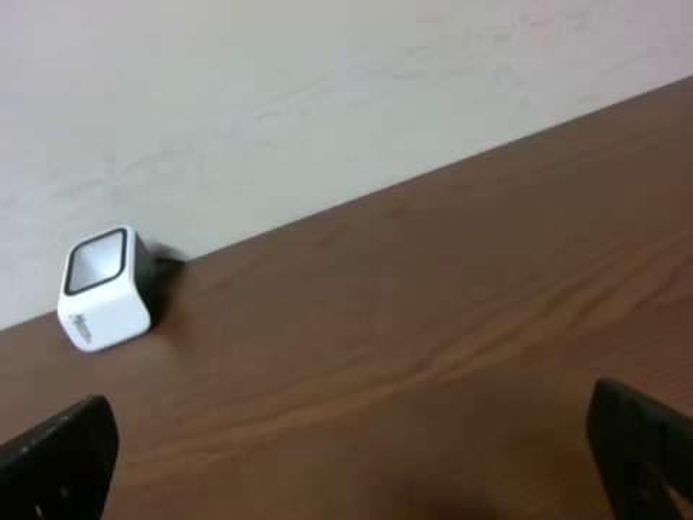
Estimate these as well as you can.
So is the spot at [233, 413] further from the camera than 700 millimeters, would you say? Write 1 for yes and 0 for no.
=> 0
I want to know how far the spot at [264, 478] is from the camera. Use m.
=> 0.293 meters
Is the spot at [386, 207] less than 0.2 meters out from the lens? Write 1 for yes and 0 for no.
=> 0
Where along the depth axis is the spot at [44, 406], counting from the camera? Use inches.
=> 17.4 inches
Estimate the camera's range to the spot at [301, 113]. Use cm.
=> 55.2 centimeters
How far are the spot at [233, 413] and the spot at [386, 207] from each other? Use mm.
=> 303 millimeters
